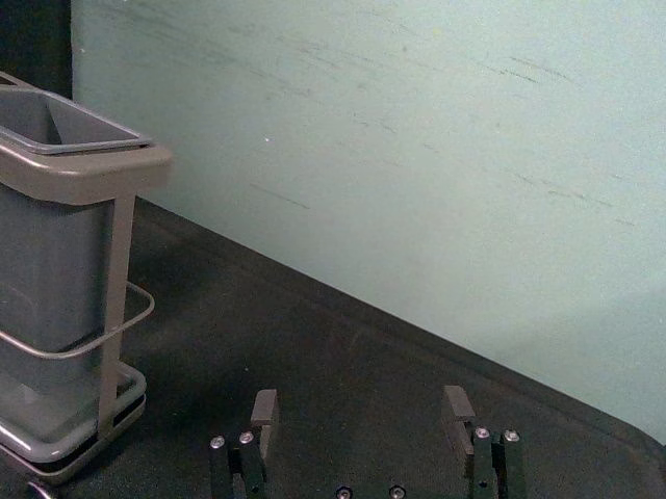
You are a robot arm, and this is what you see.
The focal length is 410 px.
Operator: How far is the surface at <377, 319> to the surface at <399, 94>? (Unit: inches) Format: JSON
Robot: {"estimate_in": 15.1}
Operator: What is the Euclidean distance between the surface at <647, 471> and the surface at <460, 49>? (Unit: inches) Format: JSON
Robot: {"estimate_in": 21.1}
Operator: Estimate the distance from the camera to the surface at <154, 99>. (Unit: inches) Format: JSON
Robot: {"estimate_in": 29.9}
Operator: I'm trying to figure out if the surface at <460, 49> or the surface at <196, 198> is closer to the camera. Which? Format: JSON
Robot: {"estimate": "surface at <460, 49>"}
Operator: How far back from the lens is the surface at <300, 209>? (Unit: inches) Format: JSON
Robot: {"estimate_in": 29.4}
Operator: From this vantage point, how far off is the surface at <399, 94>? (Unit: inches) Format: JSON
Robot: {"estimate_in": 24.7}
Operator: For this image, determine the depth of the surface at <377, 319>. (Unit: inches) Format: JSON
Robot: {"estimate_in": 16.1}
